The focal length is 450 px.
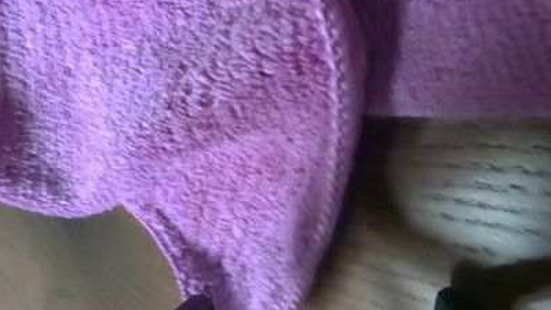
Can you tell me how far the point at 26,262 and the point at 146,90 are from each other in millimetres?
329

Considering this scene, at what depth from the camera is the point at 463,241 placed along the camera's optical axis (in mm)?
86

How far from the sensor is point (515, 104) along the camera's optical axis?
0.230 feet

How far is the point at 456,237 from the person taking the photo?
87 millimetres

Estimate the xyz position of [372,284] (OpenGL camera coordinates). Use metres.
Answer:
(0.024, -0.032, -0.107)

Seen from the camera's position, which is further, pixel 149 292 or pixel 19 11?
pixel 149 292

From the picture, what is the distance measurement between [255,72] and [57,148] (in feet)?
0.348

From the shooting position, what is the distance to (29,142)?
0.181 metres

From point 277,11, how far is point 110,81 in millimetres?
74

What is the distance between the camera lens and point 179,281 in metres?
0.153

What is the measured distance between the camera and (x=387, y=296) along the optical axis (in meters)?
0.104

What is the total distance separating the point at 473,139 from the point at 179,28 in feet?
0.263

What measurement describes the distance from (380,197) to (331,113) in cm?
2.3

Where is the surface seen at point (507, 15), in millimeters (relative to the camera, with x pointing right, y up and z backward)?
(36, 22, -66)

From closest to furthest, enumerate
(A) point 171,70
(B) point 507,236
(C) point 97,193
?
(B) point 507,236 → (A) point 171,70 → (C) point 97,193

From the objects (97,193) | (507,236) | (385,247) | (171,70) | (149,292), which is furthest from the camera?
(149,292)

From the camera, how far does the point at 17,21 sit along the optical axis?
17.1cm

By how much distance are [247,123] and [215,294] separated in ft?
0.200

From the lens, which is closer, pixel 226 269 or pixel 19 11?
pixel 226 269

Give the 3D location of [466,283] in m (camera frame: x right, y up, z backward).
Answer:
(0.039, -0.026, -0.087)

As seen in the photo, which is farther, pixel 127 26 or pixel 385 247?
pixel 127 26

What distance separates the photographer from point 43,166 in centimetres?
18.0

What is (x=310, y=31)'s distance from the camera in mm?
92
